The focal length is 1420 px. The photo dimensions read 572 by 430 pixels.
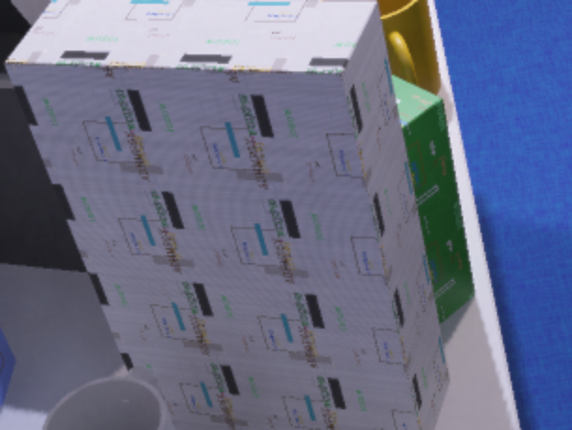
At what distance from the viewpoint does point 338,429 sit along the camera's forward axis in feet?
2.844

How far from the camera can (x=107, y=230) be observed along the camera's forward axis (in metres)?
0.811

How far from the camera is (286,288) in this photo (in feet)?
2.606

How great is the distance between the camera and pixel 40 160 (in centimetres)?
98.3

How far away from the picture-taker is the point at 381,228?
749 mm

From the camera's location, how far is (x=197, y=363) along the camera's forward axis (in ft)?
2.850

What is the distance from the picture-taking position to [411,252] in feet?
2.633

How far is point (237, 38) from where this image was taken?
28.23 inches
